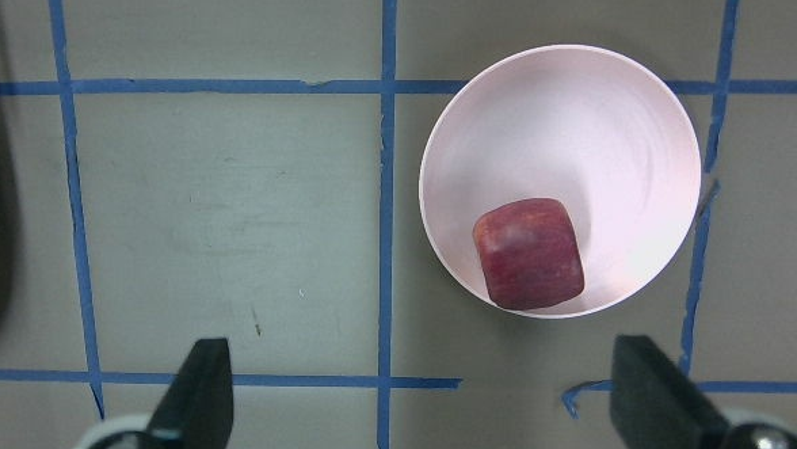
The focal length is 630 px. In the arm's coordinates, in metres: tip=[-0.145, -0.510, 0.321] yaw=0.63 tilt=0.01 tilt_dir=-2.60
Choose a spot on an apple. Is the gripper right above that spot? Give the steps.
Apple: pixel (523, 239)
Going straight down, the gripper lands at: (403, 163)
Error right in the image: about 0.076 m
Error up in the image: about -0.040 m
Image right, in the arm's axes = (cos(yaw), sin(yaw)) = (cos(0.63), sin(0.63)) = (0.808, 0.589)
Image up, in the arm's axes = (-sin(yaw), cos(yaw)) = (-0.589, 0.808)
Move = error right * image right + error up * image up = 0.076 * (0.808, 0.589) + (-0.040) * (-0.589, 0.808) = (0.085, 0.012) m
Goal = tip + move = (-0.145, -0.510) + (0.085, 0.012) = (-0.060, -0.498) m
Distance to move = sqrt(0.085^2 + 0.012^2) = 0.086 m
Lined up (within 0.02 m)? 0.086 >= 0.02, so no
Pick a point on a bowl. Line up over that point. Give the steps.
Bowl: pixel (572, 124)
Going straight down, the gripper lands at: (403, 163)
Error right in the image: about 0.122 m
Error up in the image: about 0.028 m
Image right, in the arm's axes = (cos(yaw), sin(yaw)) = (cos(0.63), sin(0.63)) = (0.808, 0.589)
Image up, in the arm's axes = (-sin(yaw), cos(yaw)) = (-0.589, 0.808)
Move = error right * image right + error up * image up = 0.122 * (0.808, 0.589) + 0.028 * (-0.589, 0.808) = (0.082, 0.094) m
Goal = tip + move = (-0.145, -0.510) + (0.082, 0.094) = (-0.063, -0.416) m
Distance to move = sqrt(0.082^2 + 0.094^2) = 0.125 m
Lined up before the move (within 0.02 m)? 0.125 >= 0.02, so no
